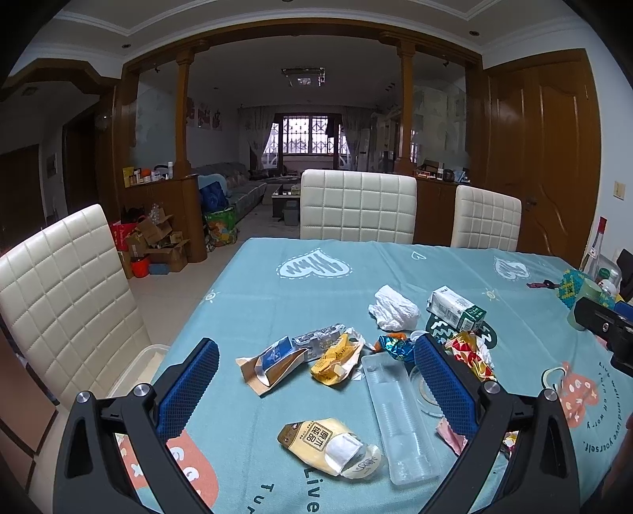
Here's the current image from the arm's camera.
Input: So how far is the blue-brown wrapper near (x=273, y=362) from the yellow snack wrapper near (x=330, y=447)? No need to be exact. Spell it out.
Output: Thirteen centimetres
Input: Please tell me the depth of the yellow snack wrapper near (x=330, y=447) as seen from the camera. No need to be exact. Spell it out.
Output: Seventeen centimetres
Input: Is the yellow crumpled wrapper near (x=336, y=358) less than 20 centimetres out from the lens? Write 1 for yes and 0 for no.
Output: 0
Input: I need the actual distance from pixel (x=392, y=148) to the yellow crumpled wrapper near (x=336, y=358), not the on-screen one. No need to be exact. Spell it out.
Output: Four hundred sixty-five centimetres
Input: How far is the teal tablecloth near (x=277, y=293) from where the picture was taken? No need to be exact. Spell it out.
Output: Forty-six centimetres
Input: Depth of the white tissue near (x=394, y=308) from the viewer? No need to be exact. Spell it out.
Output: Thirty-six centimetres
